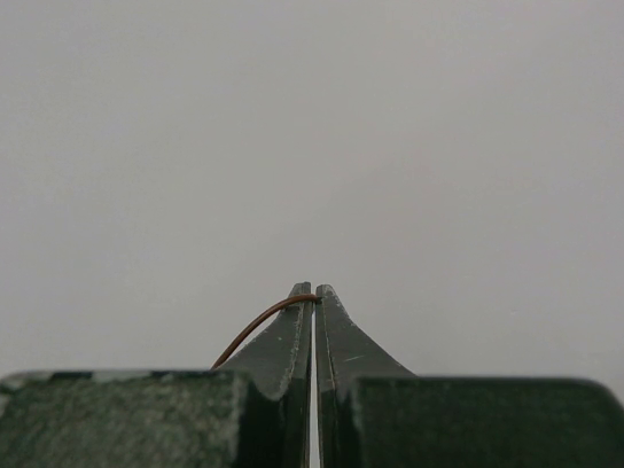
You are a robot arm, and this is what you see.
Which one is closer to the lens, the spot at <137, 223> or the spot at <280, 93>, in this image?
the spot at <280, 93>
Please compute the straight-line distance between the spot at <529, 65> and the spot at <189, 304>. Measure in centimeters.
~33.1 centimetres
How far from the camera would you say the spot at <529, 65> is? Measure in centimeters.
~28.0 centimetres
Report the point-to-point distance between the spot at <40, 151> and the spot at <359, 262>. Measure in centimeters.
~32.5 centimetres
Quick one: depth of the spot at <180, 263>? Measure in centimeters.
~40.7 centimetres
